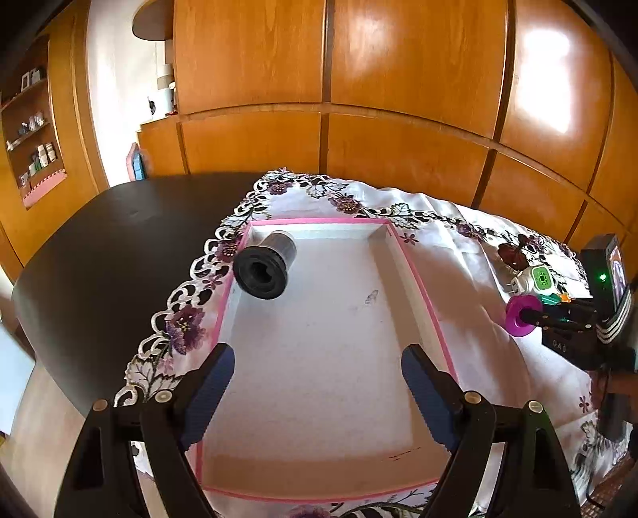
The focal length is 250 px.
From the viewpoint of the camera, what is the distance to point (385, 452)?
5.73 inches

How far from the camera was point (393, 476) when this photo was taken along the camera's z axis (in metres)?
0.130

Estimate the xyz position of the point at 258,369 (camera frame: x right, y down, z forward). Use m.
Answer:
(-0.051, 0.078, 0.196)

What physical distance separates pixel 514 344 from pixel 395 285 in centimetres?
17.3

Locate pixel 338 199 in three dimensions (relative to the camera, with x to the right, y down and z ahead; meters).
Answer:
(0.038, -0.140, 0.416)

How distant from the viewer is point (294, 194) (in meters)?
0.423

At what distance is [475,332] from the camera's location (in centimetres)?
22.7

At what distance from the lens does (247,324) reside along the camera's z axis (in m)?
0.229

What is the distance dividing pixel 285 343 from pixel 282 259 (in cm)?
8.0

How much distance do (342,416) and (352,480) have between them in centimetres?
5.5

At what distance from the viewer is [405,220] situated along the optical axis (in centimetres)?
37.7

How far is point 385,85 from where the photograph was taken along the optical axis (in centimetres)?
36.2

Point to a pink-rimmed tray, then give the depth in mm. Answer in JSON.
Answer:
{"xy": [388, 285], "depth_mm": 267}

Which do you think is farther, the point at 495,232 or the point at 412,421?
the point at 495,232

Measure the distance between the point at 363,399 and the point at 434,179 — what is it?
0.500m

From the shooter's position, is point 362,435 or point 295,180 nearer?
point 362,435

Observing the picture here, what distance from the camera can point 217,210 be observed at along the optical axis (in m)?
0.395

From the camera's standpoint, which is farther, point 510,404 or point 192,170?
point 192,170
